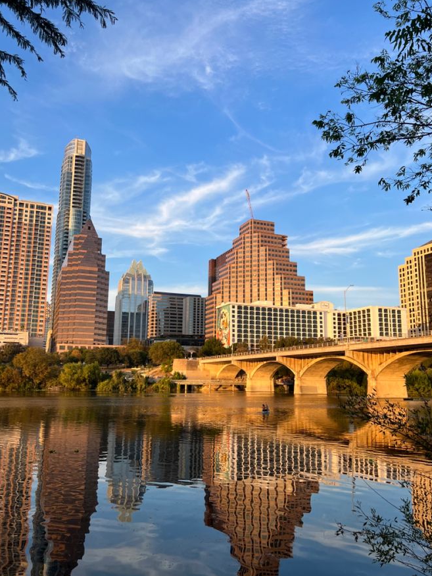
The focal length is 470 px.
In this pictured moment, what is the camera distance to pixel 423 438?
7.46 meters

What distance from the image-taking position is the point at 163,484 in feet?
61.2

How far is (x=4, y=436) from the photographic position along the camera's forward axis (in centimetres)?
3099

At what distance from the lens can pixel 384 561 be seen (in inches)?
300

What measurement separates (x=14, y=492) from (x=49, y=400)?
62.2 metres

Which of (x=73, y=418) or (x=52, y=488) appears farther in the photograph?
(x=73, y=418)

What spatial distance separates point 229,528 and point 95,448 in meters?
16.2

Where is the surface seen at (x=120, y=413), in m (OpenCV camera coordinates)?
(-11.09, 14.50, 53.67)

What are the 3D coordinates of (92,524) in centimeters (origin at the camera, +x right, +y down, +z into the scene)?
(-358, 685, 1340)

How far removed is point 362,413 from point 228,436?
27935 millimetres

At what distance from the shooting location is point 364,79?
810cm

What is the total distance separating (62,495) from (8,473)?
4.97 meters

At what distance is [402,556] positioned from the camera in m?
11.7

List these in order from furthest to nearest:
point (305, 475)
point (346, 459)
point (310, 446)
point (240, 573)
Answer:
1. point (310, 446)
2. point (346, 459)
3. point (305, 475)
4. point (240, 573)

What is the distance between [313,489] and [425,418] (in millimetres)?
11376

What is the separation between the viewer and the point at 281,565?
35.4 feet

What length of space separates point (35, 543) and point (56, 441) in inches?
744

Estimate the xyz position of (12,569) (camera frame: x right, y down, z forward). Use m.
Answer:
(-4.46, 6.18, 10.15)

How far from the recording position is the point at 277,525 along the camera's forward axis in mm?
13531

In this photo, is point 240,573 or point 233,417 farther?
point 233,417

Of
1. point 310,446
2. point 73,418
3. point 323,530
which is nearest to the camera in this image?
point 323,530

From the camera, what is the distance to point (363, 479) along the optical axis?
1964 cm

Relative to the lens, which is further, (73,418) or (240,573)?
(73,418)
